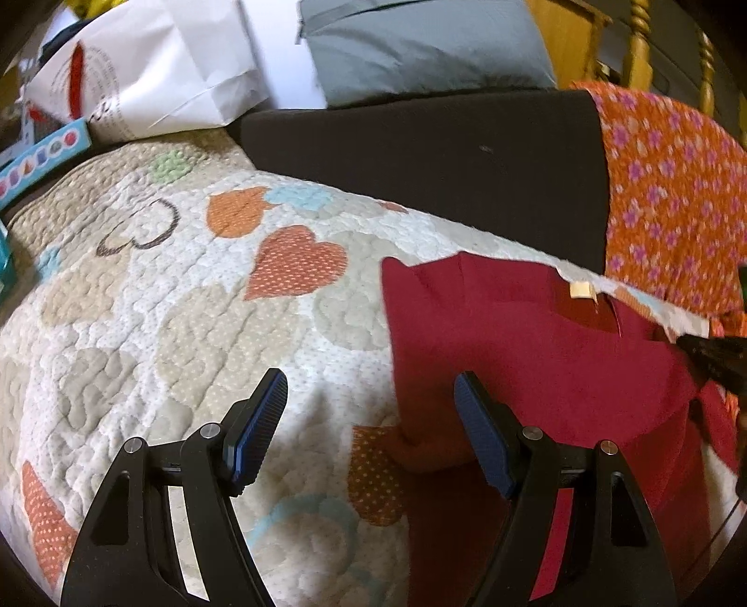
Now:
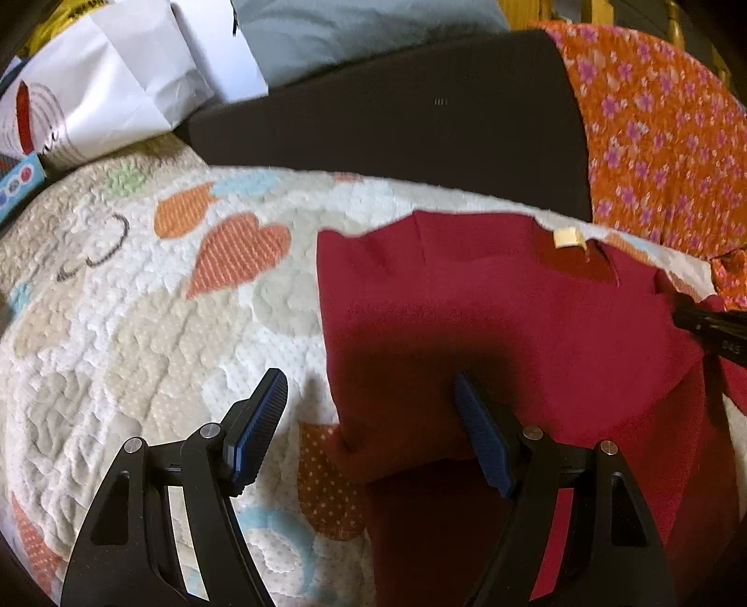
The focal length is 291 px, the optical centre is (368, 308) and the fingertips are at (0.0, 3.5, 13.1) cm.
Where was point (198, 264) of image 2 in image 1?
[257, 267]
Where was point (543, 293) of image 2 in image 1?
[558, 338]
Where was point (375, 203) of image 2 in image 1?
[420, 237]
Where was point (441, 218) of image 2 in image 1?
[481, 260]
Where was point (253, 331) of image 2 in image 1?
[313, 340]
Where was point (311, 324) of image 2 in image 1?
[366, 340]
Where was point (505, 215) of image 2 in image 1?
[532, 264]
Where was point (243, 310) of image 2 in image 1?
[303, 319]
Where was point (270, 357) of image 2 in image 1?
[329, 365]
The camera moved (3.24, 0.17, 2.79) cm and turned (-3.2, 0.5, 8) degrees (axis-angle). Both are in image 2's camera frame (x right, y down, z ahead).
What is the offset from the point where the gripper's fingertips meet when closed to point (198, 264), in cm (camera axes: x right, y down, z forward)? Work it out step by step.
Match in image 1: (257, 267)
Lens distortion: too large to triangulate
Depth by eye ≈ 19.4 cm
Right of the camera ≈ -13.1 cm
Down from the camera ≈ -3.4 cm
Offset = (right, down, depth) - fingertips = (-13.1, -3.4, 19.4) - (0.0, 3.5, 13.1) = (-13.1, -6.9, 6.3) cm
Is that point where the fingertips would close? no
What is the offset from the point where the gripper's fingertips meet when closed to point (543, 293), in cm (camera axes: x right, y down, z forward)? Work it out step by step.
Match in image 1: (558, 338)
Lens distortion: too large to triangulate
Depth by eye ≈ 15.6 cm
Right of the camera ≈ 10.8 cm
Down from the camera ≈ -0.9 cm
Offset = (right, down, depth) - fingertips = (10.8, -0.9, 15.6) - (0.0, 3.5, 13.1) = (10.8, -4.4, 2.5) cm
Is that point where the fingertips would close? no
